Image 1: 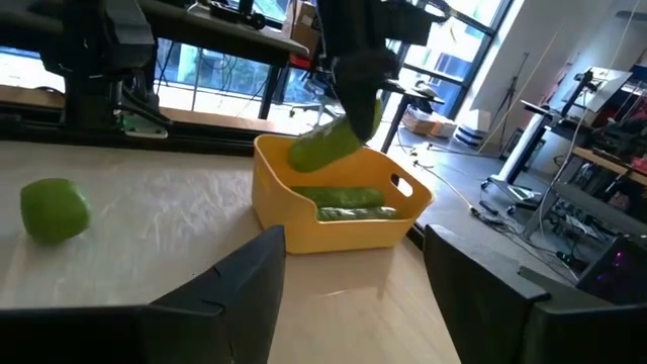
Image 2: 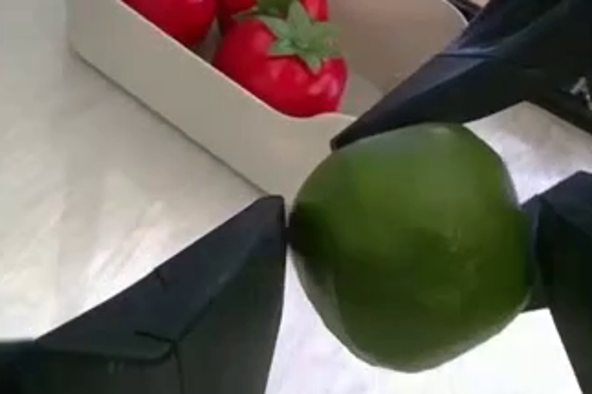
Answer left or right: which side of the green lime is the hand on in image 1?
right
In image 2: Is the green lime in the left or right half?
right
